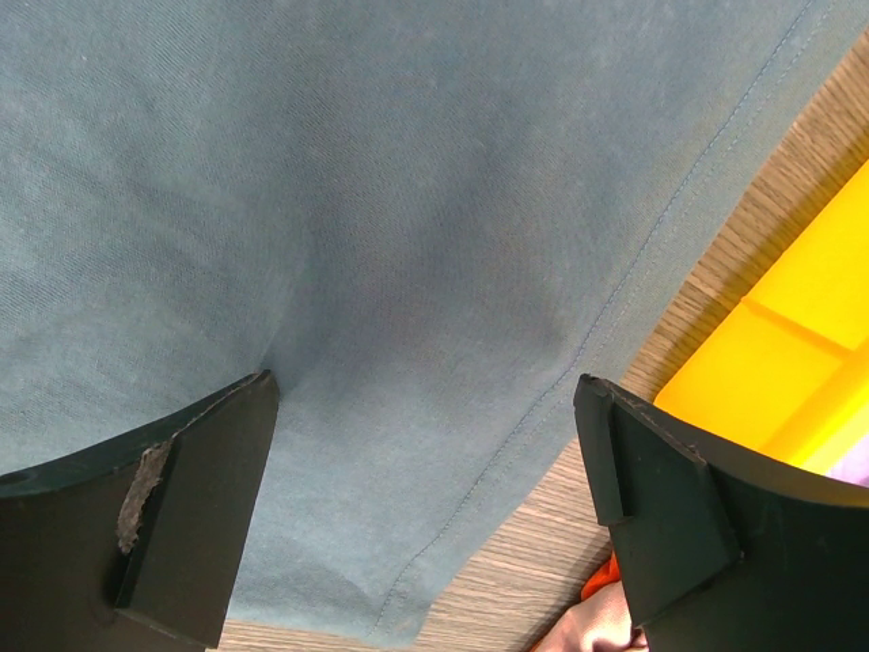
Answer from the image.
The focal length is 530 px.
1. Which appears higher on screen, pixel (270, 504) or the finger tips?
the finger tips
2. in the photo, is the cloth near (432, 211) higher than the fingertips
yes
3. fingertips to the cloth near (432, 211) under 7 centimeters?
yes
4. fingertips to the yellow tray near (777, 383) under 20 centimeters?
yes
